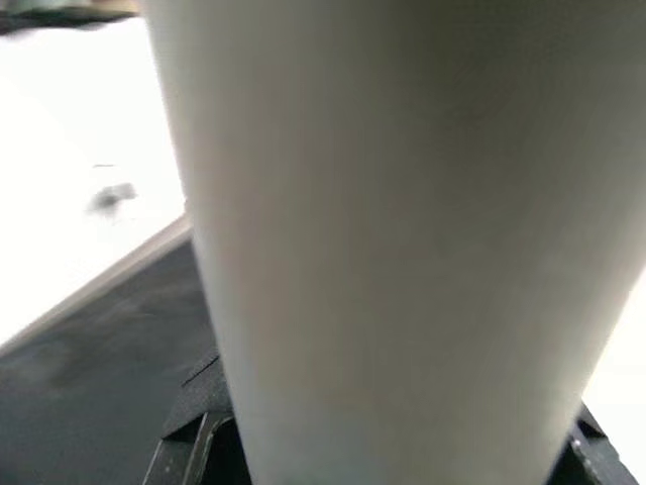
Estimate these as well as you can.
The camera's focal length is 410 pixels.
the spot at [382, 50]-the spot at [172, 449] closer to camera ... The spot at [382, 50].
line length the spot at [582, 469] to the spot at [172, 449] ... 6 cm.
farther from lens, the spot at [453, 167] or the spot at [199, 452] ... The spot at [199, 452].
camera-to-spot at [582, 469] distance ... 6 cm.
